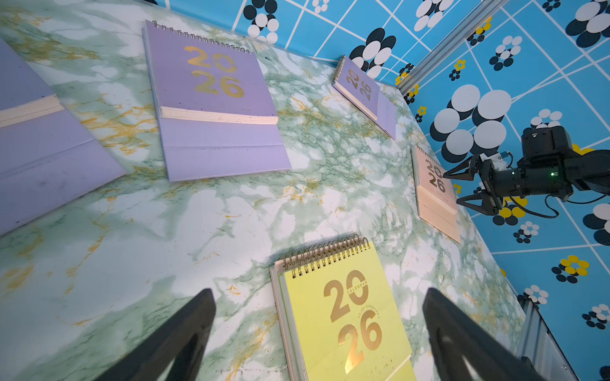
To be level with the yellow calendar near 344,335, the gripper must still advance 7.4cm.
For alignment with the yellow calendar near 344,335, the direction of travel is right.
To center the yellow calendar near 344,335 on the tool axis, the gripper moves 3.2cm right and 16.1cm down.
